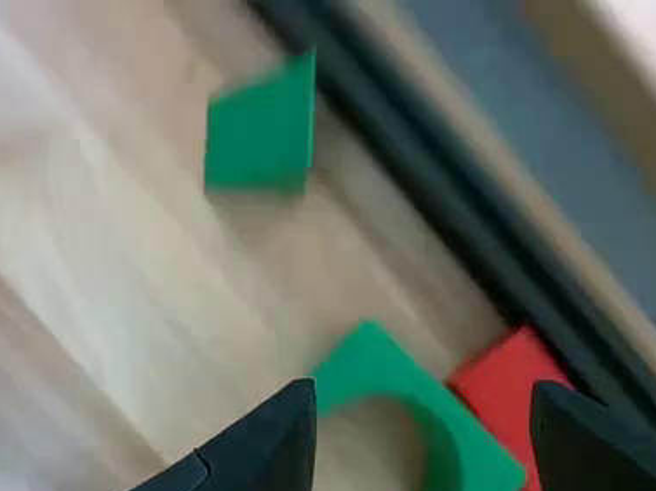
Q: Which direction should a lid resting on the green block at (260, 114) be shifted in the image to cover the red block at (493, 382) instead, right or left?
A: Right
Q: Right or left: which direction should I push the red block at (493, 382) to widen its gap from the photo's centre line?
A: Right
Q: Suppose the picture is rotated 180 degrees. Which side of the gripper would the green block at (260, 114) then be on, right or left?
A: Right
